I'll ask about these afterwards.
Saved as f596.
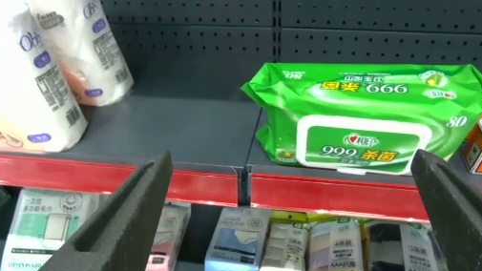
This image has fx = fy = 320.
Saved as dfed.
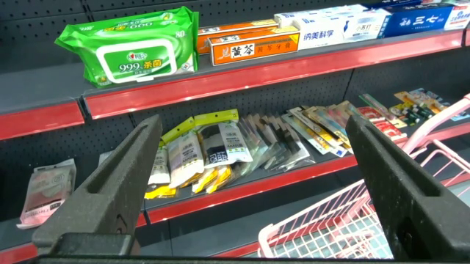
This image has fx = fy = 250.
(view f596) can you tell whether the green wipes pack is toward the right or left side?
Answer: right
